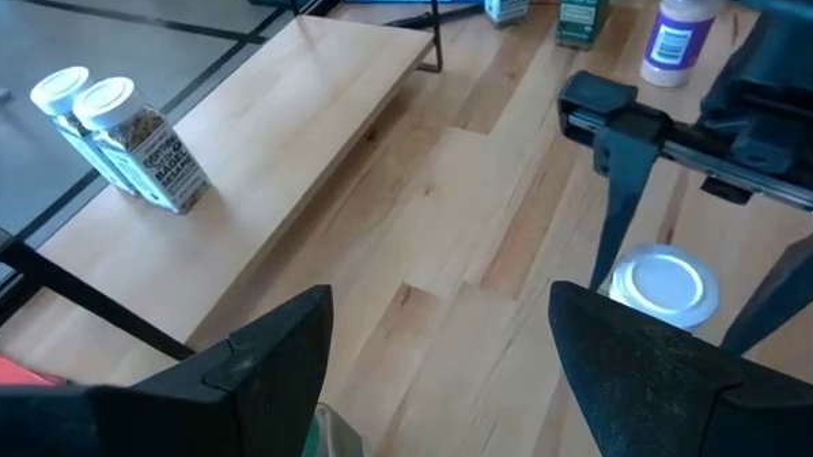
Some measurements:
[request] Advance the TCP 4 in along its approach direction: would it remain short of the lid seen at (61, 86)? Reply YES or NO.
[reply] YES
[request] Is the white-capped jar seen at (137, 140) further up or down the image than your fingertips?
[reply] up
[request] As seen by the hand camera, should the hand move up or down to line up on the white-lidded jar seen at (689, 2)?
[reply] up
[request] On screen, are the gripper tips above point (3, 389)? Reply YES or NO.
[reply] YES
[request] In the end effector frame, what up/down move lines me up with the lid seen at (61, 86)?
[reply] 1.7 in up
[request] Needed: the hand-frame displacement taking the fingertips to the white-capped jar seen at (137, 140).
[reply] 7.9 in to the left, then 0.2 in up, then 8.9 in forward
